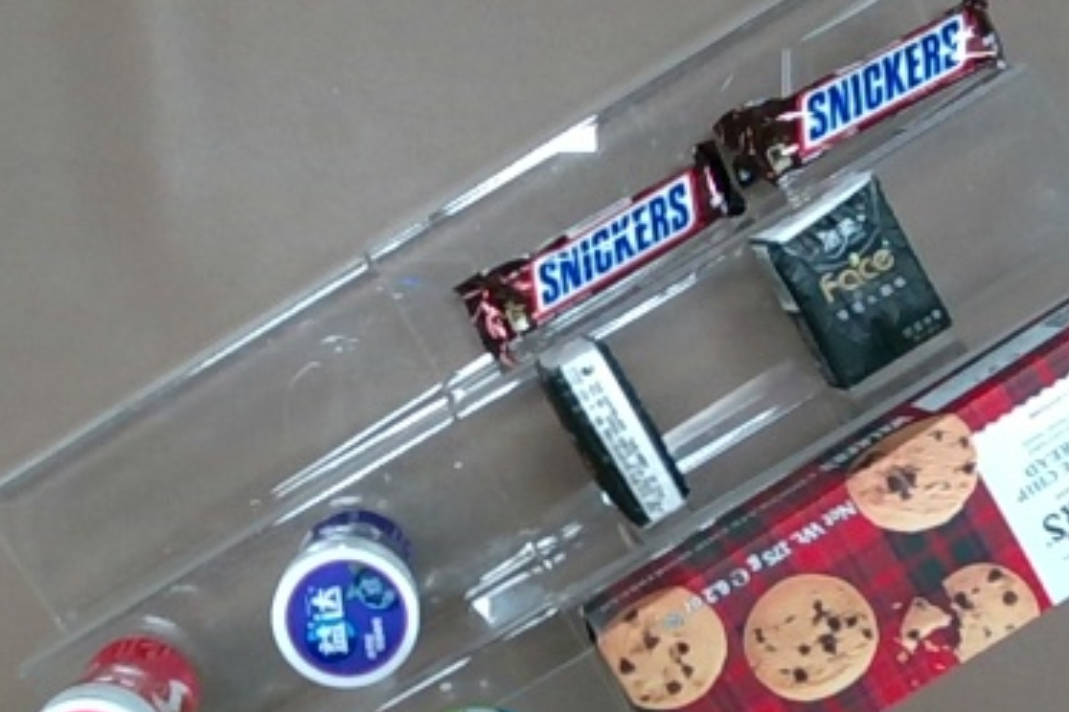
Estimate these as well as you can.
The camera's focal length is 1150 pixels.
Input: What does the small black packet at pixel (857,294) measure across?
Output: About 0.052 m
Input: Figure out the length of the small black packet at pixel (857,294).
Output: About 0.074 m
